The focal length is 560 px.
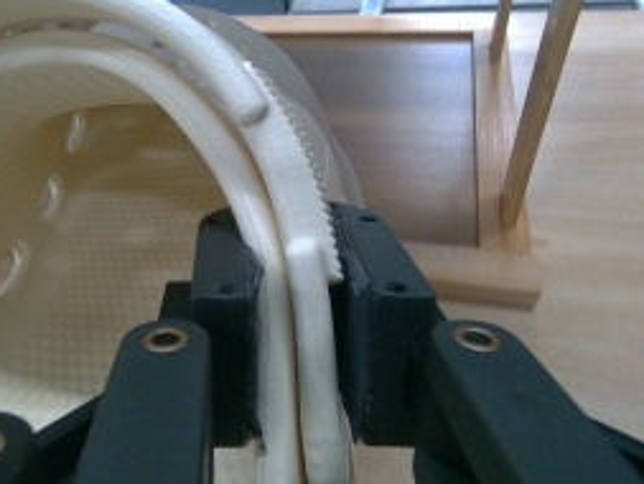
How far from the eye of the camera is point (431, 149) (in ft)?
0.973

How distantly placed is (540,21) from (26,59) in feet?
1.239

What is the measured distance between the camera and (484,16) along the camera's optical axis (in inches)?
15.13

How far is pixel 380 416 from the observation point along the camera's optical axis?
80mm

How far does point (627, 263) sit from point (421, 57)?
178 millimetres

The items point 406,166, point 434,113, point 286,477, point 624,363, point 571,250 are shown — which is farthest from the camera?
point 434,113

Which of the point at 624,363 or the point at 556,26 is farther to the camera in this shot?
the point at 624,363

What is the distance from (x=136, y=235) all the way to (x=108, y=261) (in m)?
0.012

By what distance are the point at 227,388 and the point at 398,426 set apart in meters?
0.024

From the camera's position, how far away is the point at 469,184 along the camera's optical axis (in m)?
0.278

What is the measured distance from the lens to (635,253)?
0.252 meters

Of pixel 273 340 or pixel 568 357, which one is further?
pixel 568 357

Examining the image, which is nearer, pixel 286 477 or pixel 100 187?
pixel 286 477

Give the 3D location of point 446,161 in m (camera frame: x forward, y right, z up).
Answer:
(0.290, 0.062, 0.041)

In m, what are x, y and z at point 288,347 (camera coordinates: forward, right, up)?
(0.083, -0.005, -0.016)

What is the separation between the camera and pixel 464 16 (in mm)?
387

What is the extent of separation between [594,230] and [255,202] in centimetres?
21.8

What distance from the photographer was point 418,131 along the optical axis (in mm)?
308

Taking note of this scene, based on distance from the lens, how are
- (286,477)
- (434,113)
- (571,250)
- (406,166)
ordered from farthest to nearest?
1. (434,113)
2. (406,166)
3. (571,250)
4. (286,477)

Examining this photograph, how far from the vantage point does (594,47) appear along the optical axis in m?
0.362

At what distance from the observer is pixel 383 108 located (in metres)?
0.323

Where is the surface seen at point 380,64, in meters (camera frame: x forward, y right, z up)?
(0.355, 0.036, 0.112)

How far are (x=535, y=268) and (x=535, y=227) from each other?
3.4cm
